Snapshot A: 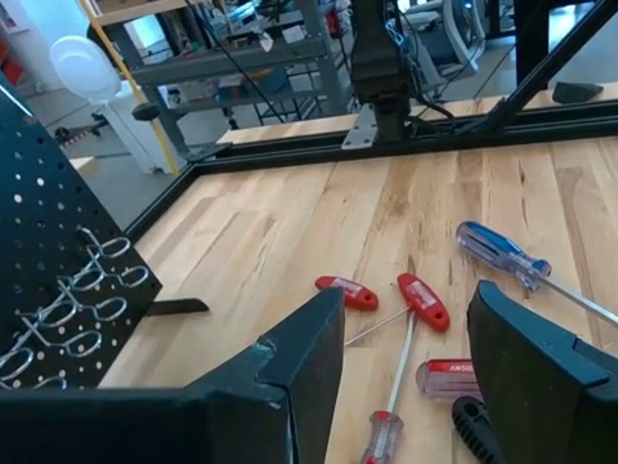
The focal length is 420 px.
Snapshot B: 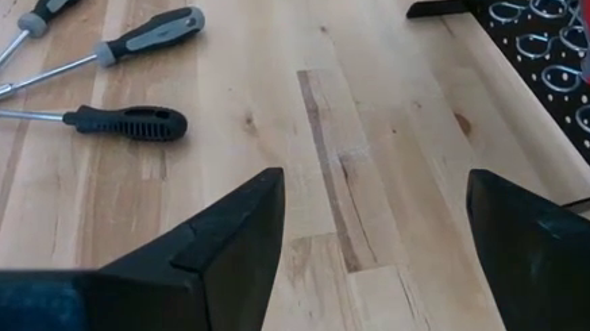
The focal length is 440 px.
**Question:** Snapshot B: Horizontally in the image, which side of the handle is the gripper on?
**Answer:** Right.

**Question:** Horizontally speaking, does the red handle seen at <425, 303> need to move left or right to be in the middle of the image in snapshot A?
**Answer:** Left.

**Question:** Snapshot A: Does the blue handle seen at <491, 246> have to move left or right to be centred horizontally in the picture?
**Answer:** Left.

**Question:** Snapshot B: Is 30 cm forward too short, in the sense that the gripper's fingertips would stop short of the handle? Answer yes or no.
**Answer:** No.

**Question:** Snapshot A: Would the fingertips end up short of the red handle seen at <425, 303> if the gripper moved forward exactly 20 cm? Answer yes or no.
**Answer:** Yes.

